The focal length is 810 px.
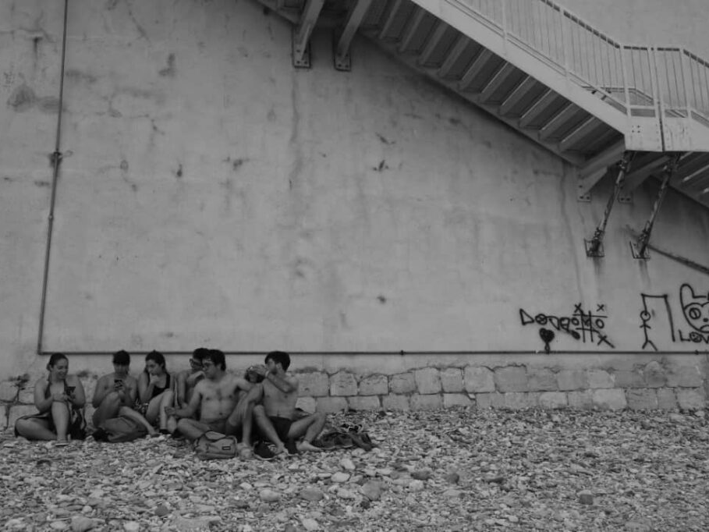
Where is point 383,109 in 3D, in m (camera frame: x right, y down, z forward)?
(0.43, -2.32, 12.04)

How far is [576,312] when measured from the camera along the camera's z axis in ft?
38.8

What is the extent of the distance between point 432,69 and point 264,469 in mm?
6618

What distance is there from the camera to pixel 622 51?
10816mm

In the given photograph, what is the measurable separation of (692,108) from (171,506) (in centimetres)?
896

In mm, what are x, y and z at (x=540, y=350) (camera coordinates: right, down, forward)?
(2646, 1206, 11552)

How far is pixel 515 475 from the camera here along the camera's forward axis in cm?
856

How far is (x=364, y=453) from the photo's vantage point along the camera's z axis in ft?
29.6

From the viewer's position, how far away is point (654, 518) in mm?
7632

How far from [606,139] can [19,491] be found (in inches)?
350

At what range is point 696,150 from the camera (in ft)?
36.3

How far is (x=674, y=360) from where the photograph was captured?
11.9 m

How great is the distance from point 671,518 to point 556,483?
1.18 metres

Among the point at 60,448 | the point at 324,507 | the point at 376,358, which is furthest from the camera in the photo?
the point at 376,358

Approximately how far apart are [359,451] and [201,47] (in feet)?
20.6

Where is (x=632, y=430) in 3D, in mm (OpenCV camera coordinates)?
(3615, 2142, 10511)

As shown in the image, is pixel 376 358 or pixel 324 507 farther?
pixel 376 358

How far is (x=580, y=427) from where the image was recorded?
10596 mm

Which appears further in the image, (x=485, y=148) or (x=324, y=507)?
(x=485, y=148)

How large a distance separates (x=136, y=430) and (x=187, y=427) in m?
0.66

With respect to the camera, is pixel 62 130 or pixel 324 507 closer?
pixel 324 507

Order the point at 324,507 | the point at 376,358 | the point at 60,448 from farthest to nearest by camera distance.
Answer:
the point at 376,358 > the point at 60,448 > the point at 324,507

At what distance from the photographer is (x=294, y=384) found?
31.0 feet
